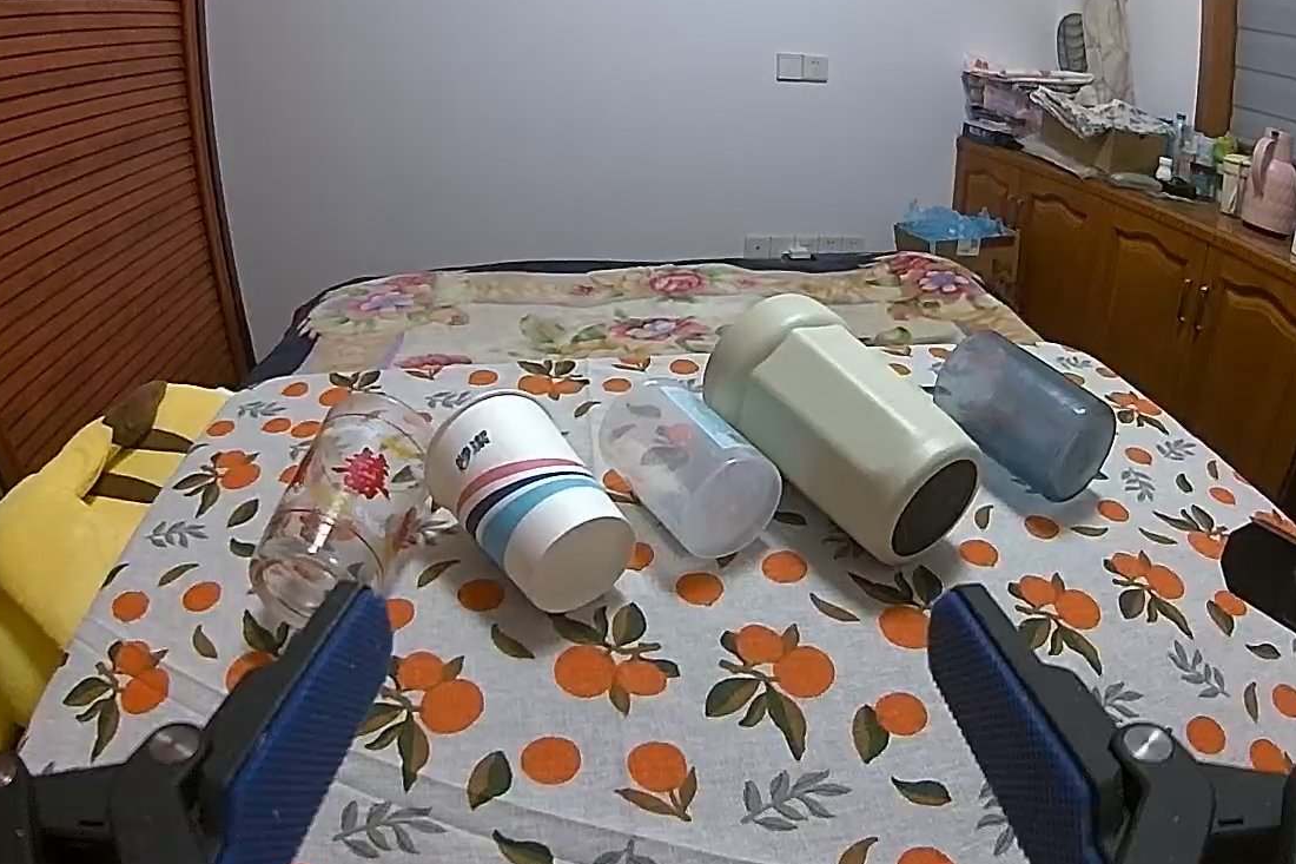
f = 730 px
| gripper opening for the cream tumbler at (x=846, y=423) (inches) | 3 |
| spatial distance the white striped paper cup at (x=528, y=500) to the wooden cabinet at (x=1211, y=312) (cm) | 158 |
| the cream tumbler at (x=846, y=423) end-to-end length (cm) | 15 |
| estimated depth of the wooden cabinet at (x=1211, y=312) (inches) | 48 |
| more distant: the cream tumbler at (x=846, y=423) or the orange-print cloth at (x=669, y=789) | cream tumbler |
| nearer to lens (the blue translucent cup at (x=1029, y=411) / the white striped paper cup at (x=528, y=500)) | white striped paper cup |
